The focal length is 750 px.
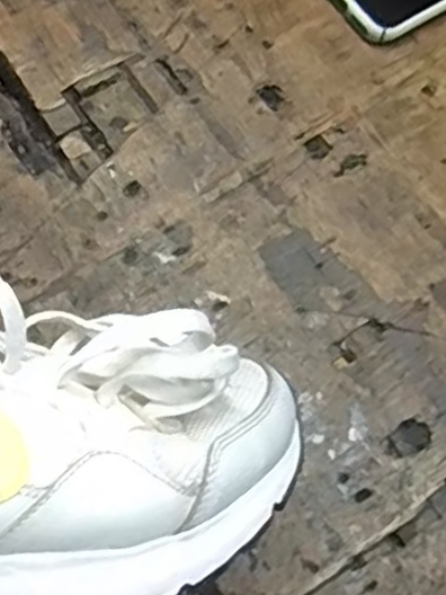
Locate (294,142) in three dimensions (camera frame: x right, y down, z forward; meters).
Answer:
(0.038, -0.083, 0.405)

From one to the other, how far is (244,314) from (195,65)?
0.495 ft

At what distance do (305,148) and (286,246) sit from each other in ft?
0.196

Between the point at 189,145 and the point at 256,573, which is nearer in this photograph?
the point at 256,573

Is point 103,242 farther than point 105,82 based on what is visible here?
No

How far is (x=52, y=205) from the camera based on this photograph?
0.382m

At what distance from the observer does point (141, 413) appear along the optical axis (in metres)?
0.257

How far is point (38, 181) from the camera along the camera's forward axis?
388mm

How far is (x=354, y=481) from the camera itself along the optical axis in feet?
1.119

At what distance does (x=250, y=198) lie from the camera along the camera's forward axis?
1.283 feet

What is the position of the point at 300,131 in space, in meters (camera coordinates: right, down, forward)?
(0.041, -0.090, 0.407)

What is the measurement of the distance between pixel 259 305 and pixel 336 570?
0.409 feet

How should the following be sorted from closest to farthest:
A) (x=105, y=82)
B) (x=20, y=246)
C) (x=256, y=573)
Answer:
(x=256, y=573) → (x=20, y=246) → (x=105, y=82)

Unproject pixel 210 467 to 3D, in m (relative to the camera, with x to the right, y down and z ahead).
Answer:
(-0.004, 0.055, 0.244)

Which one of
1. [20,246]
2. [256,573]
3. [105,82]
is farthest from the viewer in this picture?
[105,82]

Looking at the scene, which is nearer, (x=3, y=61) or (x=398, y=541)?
(x=398, y=541)

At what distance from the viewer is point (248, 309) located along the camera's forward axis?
1.208 feet

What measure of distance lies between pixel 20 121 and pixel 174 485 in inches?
9.88

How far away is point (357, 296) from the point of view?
37.4 cm

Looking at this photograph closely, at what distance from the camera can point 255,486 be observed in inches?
10.26

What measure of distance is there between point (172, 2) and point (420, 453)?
28.4 centimetres

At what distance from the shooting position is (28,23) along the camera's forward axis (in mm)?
423
